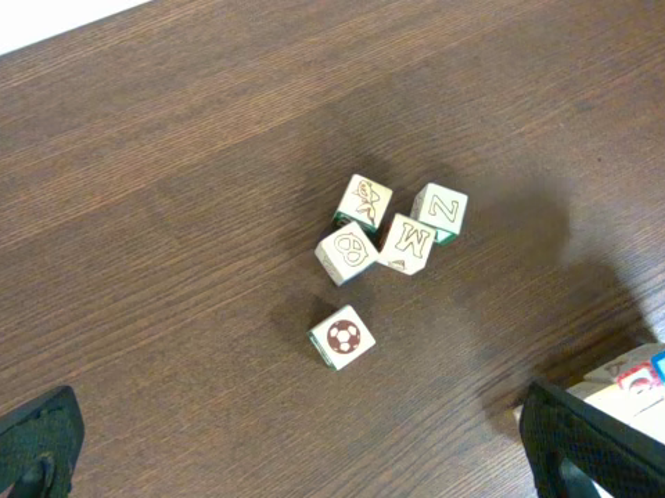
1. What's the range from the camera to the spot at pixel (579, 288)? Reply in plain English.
The depth of the spot at pixel (579, 288) is 0.354 m.
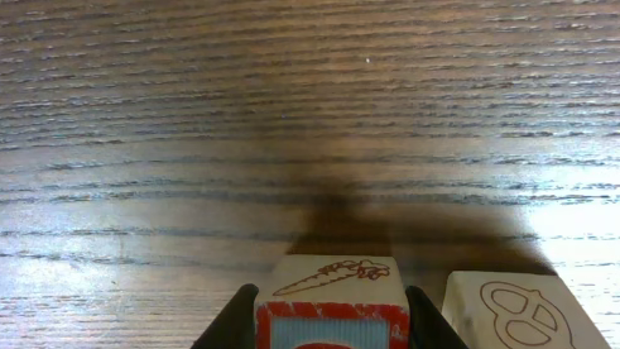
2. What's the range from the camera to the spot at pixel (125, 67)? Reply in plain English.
The depth of the spot at pixel (125, 67) is 0.092 m.
